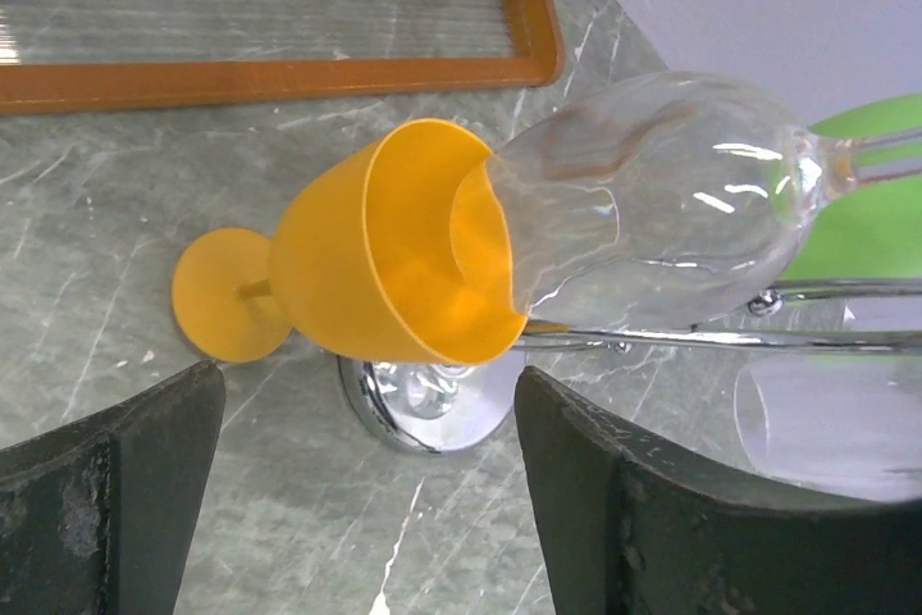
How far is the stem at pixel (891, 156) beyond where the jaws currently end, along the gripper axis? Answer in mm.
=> 10 millimetres
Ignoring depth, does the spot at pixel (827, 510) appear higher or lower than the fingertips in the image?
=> lower
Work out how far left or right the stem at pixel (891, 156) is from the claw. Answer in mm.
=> 103 millimetres to the right
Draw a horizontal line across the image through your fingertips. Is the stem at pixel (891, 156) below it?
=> no
